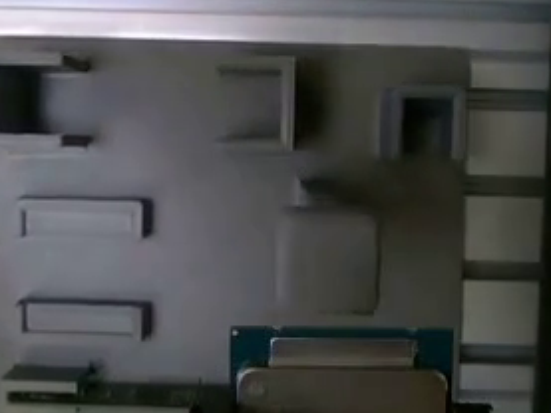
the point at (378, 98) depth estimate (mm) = 352
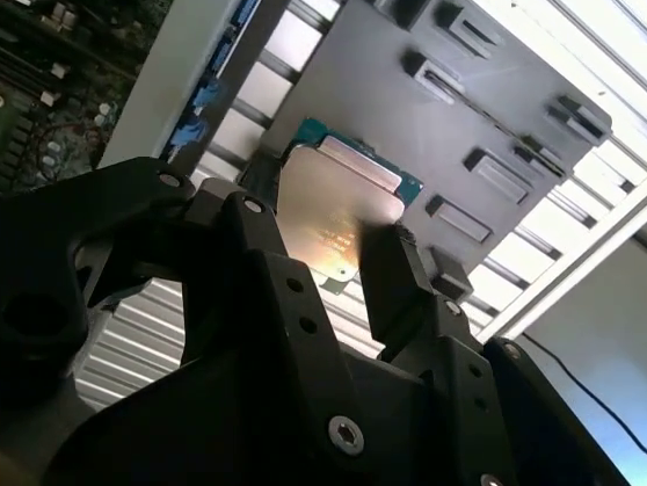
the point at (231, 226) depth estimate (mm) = 102
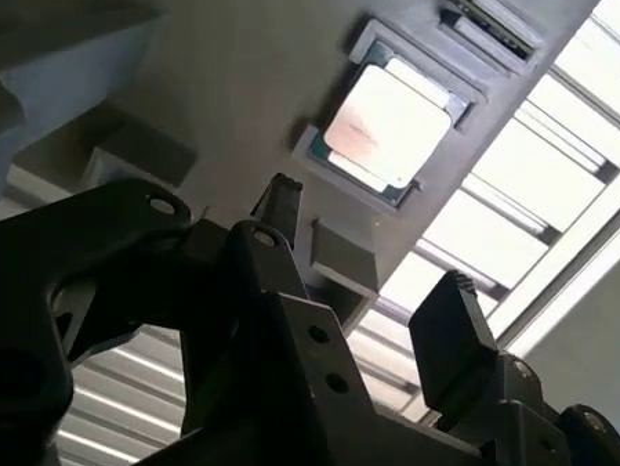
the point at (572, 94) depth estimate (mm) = 237
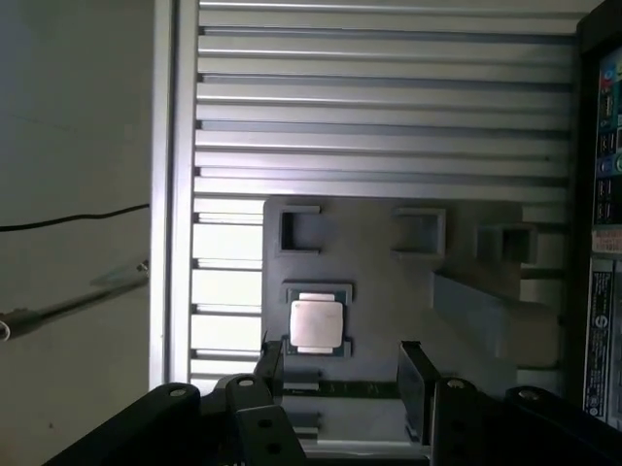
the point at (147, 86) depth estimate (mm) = 1167
